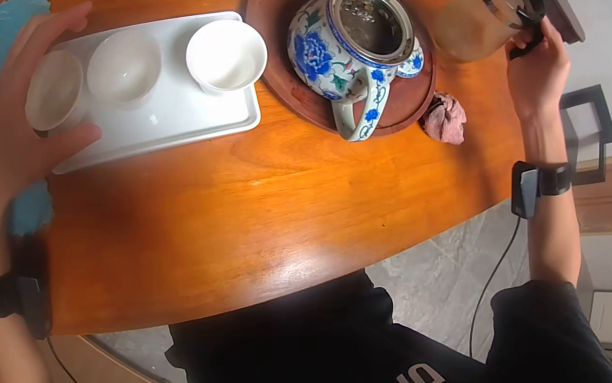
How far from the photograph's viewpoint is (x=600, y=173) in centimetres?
106.3

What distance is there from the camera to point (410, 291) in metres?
1.233

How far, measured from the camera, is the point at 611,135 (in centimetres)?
107.2

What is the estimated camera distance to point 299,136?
289 millimetres

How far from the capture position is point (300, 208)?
28.8 cm

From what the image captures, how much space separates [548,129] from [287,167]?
0.299 m

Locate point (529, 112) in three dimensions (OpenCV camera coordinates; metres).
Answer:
(0.258, -0.085, 0.263)

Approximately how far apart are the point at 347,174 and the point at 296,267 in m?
0.109

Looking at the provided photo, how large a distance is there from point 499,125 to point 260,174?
404 mm

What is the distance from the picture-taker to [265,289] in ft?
0.894

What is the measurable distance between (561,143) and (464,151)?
145 mm

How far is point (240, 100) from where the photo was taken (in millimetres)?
257

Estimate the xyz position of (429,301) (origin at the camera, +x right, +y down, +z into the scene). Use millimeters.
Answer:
(574, 548, 1267)

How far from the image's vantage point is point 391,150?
33.0 centimetres

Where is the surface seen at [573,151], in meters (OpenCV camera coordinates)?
(1.727, -0.198, 1.324)

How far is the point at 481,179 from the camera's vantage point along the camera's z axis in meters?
0.386

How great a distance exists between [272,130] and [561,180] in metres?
0.341
